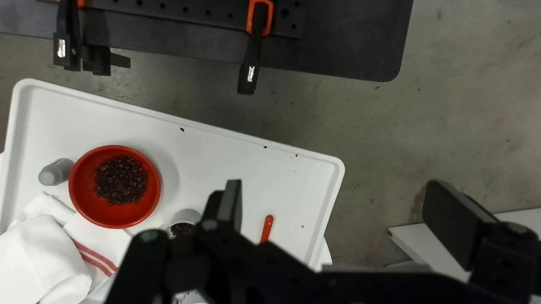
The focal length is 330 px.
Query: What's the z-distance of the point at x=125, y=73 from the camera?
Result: approx. 1.38 meters
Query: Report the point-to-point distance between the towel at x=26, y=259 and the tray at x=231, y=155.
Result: approx. 0.43 meters
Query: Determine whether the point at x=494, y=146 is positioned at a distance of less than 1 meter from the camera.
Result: no
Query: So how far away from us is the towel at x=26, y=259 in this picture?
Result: approx. 0.62 meters
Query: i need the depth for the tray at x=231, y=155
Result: approx. 0.70 meters
